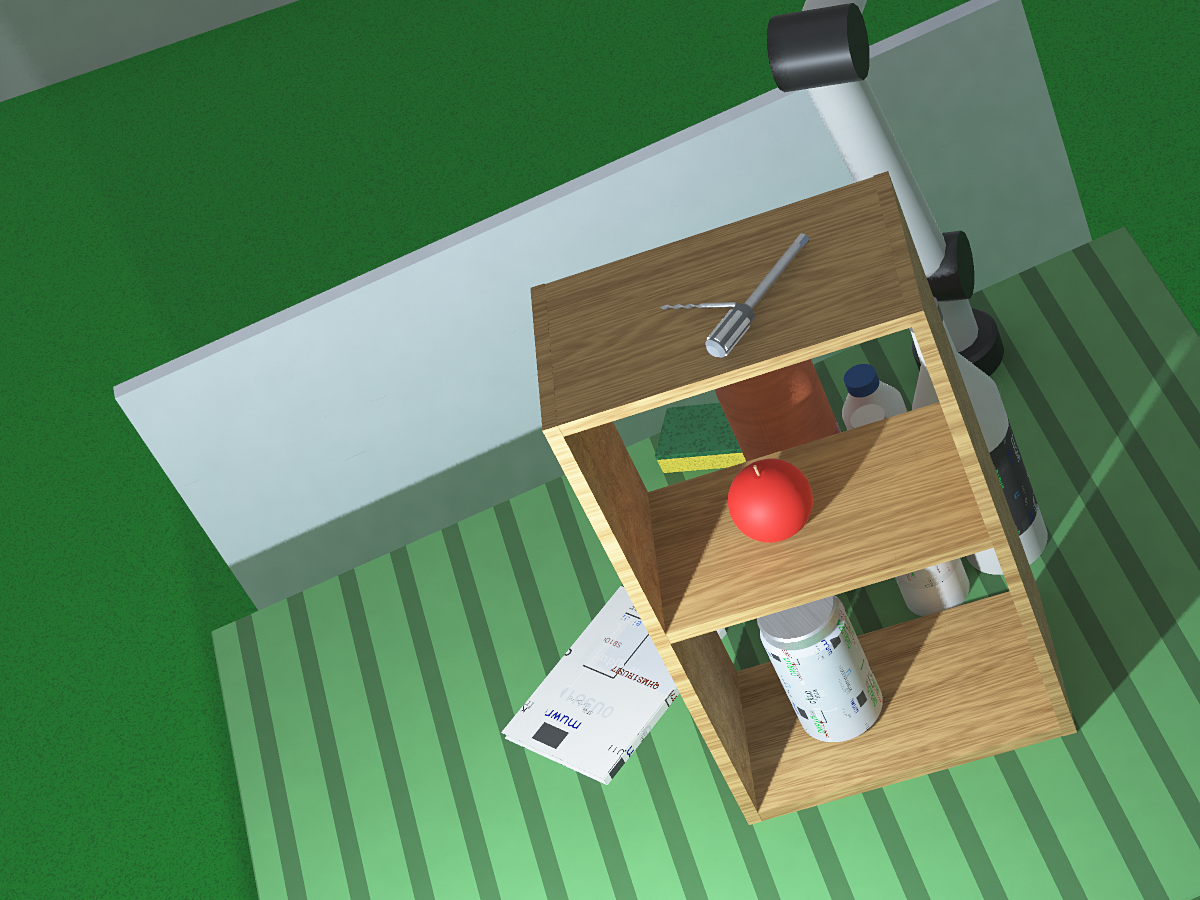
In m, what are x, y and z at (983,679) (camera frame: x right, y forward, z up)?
(0.329, 2.253, -0.197)

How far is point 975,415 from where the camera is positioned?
2155 mm

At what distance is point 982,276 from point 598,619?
707 millimetres

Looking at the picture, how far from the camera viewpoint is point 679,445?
256.2 centimetres

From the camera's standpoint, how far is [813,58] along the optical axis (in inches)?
85.20

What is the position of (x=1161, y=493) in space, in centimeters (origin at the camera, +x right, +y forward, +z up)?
(50.1, 234.3, -3.9)

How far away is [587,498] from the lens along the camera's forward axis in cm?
196.6

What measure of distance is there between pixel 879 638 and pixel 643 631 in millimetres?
233

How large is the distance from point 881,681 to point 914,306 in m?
0.52

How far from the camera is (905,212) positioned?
2351 mm

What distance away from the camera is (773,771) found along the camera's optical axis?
7.428 feet

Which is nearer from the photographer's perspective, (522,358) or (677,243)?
(677,243)

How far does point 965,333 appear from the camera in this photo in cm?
249.3

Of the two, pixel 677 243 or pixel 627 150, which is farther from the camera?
pixel 627 150

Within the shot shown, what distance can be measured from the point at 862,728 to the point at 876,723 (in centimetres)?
1.9

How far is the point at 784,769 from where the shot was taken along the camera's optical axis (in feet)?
7.42

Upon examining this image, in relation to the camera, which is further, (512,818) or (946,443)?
(512,818)

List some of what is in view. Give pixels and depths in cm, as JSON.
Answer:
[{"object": "jar", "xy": [822, 669], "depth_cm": 218.8}]
